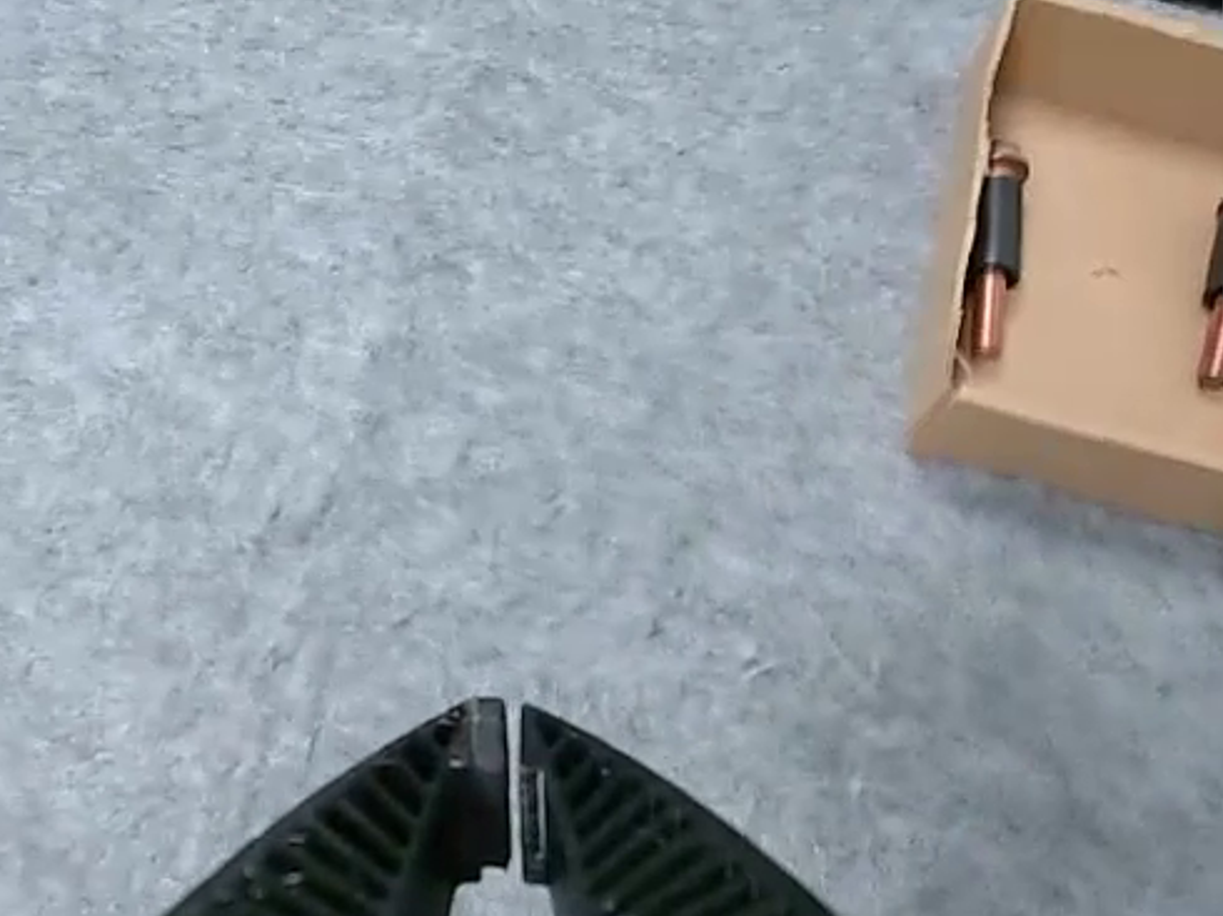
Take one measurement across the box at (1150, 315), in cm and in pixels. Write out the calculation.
Actual size ≈ 15.5 cm
Endpoints: (1105, 502), (1219, 34)
Apparent size = √((1219 - 1105)² + (502 - 34)²) = 482 px
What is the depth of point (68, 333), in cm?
34.5
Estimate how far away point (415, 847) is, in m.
0.107
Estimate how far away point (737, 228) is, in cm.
36.4
